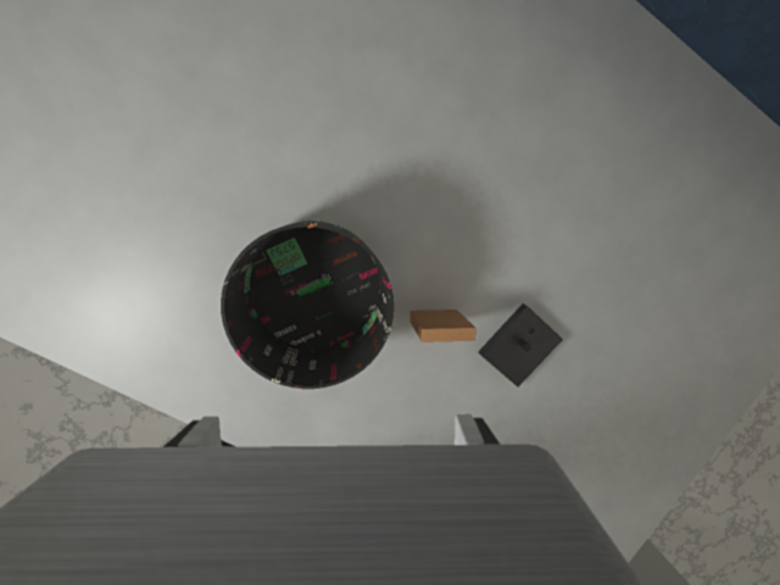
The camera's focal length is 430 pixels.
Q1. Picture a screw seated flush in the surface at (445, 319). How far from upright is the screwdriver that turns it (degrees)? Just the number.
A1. 90

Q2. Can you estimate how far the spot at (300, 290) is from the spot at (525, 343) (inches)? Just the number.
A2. 12.6

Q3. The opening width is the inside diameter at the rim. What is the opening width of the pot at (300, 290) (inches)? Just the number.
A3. 7.0

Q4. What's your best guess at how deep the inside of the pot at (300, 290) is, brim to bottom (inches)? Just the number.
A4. 4.7

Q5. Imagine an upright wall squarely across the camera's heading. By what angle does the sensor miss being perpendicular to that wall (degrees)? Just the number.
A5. 14

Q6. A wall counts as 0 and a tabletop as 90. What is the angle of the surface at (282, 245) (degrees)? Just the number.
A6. 90

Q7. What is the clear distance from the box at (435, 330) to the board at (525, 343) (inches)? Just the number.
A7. 2.3

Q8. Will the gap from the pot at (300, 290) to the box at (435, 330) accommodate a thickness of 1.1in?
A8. Yep.

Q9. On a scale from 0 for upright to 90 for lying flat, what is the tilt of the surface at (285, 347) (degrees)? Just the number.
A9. 3

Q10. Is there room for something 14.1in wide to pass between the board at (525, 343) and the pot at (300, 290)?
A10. Nope.

